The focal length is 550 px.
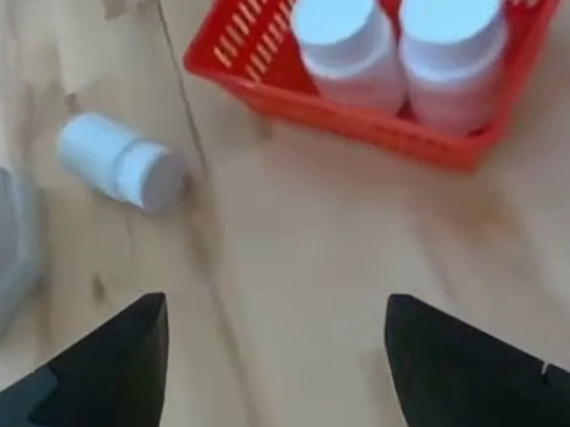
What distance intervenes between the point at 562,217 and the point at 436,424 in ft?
0.602

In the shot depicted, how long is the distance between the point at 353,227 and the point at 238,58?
11.0 centimetres

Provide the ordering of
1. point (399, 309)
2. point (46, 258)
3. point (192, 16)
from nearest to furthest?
point (399, 309), point (46, 258), point (192, 16)

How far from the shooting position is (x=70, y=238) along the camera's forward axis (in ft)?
1.079

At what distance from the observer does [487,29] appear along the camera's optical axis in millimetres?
208

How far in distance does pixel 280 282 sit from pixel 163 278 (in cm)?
6.8

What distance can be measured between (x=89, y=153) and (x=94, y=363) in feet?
0.808

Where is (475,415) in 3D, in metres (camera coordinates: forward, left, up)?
(0.077, -0.026, -0.028)

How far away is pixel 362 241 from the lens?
10.54 inches

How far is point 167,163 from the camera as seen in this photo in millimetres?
292

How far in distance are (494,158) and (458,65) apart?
60 mm

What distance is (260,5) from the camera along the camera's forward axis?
0.977 feet

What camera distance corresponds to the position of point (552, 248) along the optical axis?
9.44 inches

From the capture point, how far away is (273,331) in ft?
0.869

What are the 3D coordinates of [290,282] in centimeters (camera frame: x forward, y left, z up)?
(27.2, -0.2, -3.4)

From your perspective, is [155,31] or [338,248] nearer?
[338,248]

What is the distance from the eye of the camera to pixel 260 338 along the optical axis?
0.266 m

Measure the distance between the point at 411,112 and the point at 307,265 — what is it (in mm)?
91

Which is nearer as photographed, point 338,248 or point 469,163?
point 469,163

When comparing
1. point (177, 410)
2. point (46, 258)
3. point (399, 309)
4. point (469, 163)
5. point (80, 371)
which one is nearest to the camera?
point (80, 371)

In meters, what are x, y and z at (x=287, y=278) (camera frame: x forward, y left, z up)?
(0.273, 0.000, -0.032)

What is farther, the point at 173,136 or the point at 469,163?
the point at 173,136

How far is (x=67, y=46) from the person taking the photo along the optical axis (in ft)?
1.302
